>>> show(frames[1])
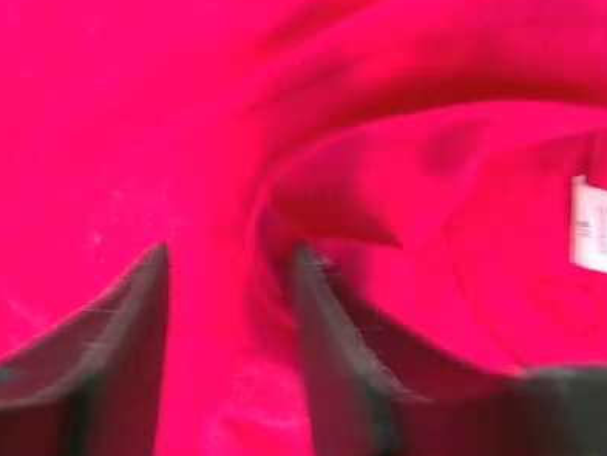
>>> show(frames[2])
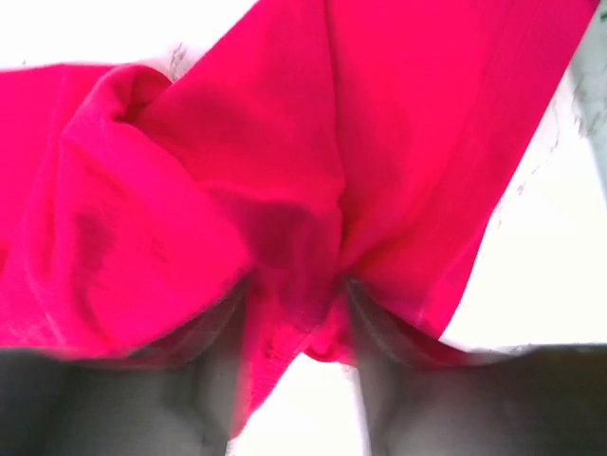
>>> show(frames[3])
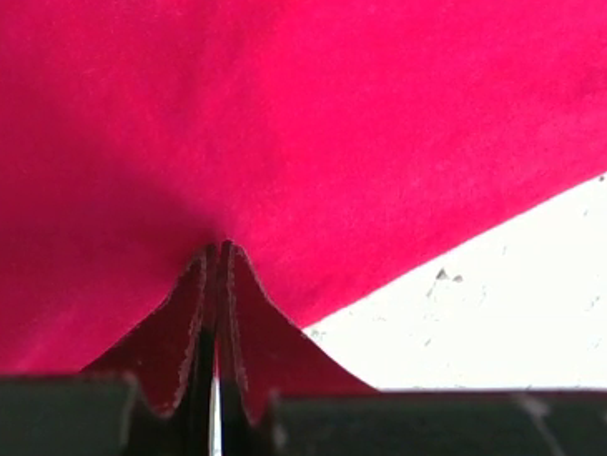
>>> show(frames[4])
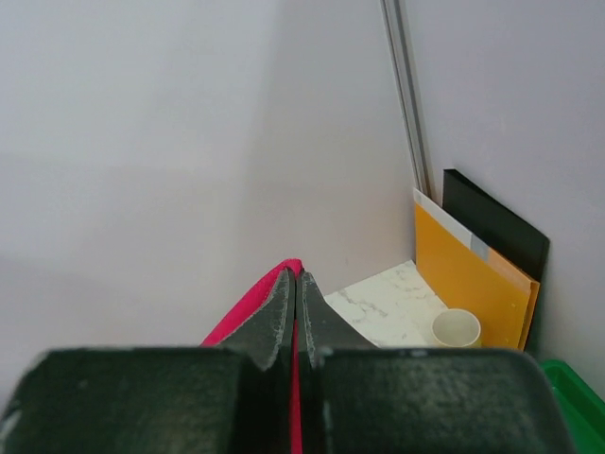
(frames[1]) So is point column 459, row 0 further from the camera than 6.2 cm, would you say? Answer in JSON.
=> {"value": true}
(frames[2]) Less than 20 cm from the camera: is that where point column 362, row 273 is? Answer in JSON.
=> {"value": true}
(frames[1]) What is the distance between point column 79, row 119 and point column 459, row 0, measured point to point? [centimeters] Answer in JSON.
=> {"value_cm": 10}
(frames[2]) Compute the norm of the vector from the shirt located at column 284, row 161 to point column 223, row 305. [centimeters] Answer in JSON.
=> {"value_cm": 6}
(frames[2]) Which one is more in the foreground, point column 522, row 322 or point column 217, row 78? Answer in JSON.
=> {"value": "point column 217, row 78"}
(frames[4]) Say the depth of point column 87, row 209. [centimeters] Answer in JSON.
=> {"value_cm": 69}
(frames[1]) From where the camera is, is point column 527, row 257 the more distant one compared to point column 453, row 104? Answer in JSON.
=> {"value": true}
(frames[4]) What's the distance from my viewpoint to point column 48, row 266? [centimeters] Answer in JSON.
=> {"value_cm": 74}
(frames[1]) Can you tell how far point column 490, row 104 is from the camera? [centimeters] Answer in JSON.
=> {"value_cm": 14}
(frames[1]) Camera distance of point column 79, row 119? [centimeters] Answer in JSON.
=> {"value_cm": 16}
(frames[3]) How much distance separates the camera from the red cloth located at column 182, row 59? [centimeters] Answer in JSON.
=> {"value_cm": 12}
